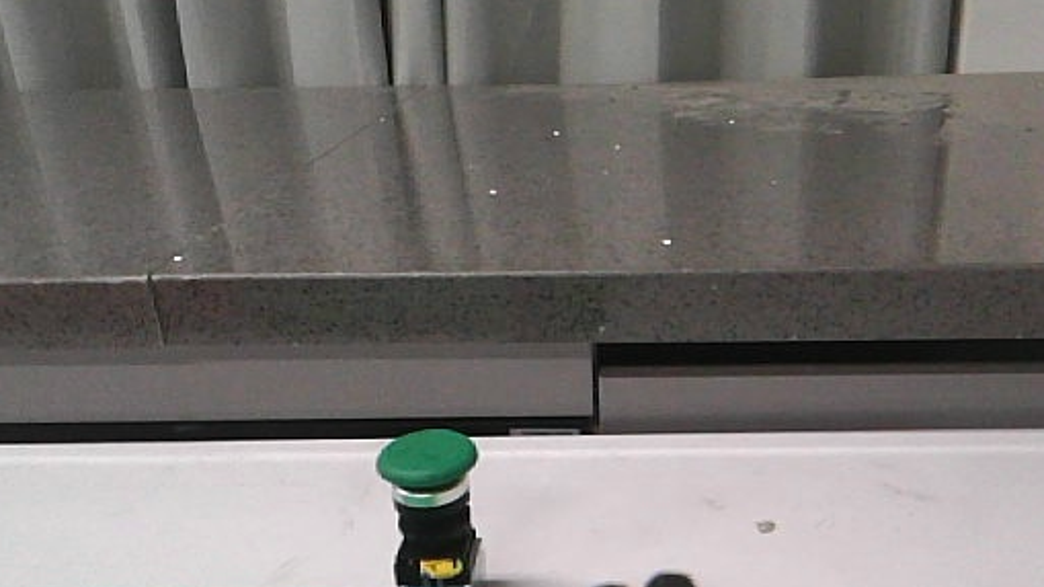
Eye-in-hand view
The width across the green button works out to 1.5 inches.
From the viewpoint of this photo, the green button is 15.1 inches away.
